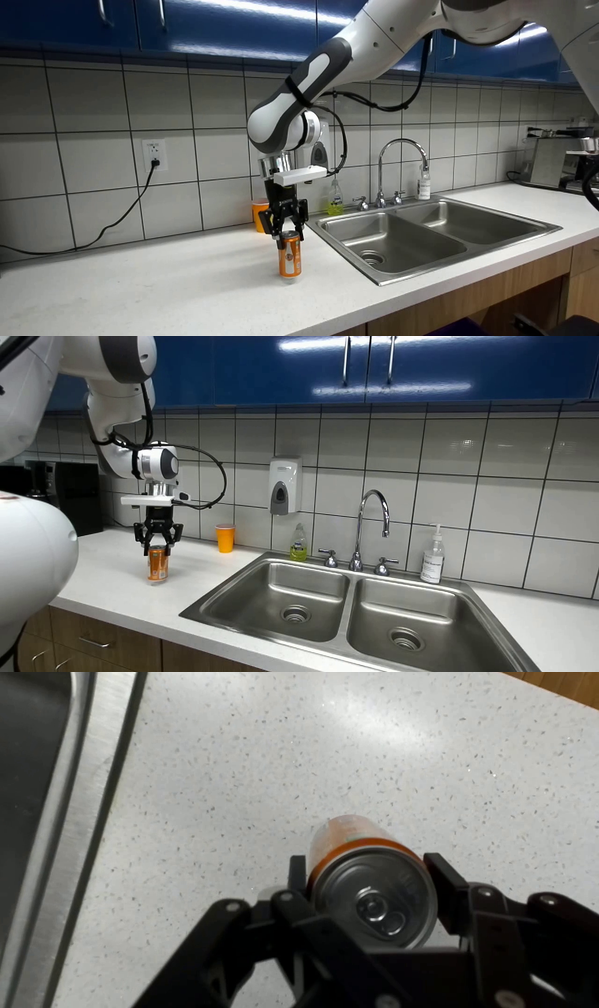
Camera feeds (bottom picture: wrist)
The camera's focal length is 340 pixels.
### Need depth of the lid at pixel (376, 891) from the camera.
The camera is separated from the lid at pixel (376, 891) by 0.148 m.

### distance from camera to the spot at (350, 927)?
The estimated depth of the spot at (350, 927) from the camera is 0.151 m.

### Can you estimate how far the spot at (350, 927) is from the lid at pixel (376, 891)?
Measured point to point, the lid at pixel (376, 891) and the spot at (350, 927) are 0.019 m apart.

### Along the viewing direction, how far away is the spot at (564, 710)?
The depth of the spot at (564, 710) is 0.267 m.

